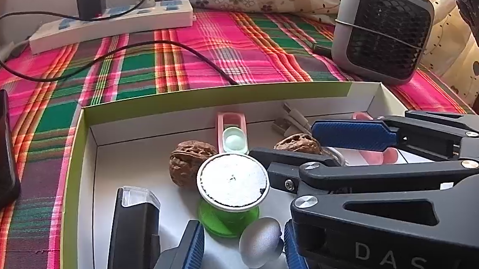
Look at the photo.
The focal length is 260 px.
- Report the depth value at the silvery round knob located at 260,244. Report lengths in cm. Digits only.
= 10.8
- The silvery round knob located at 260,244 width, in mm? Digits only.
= 21
